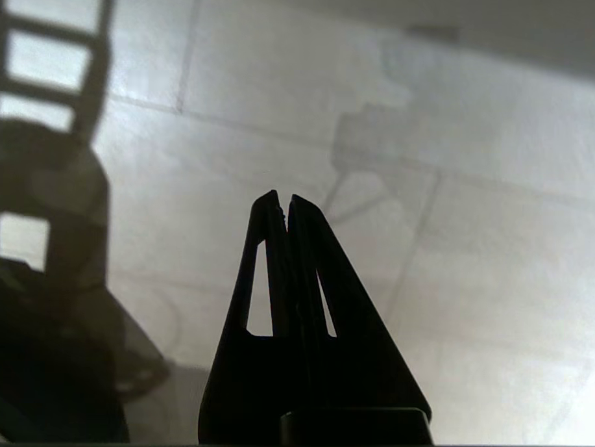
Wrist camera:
Query: What's the camera-distance offset of point [495, 389] beyond point [4, 67]?
Result: 0.176 m
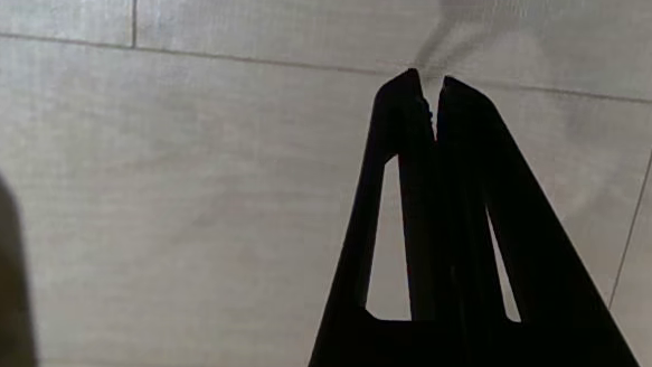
Query: What's the camera-distance offset of point [142, 304] beyond point [196, 54]?
Result: 0.062 m
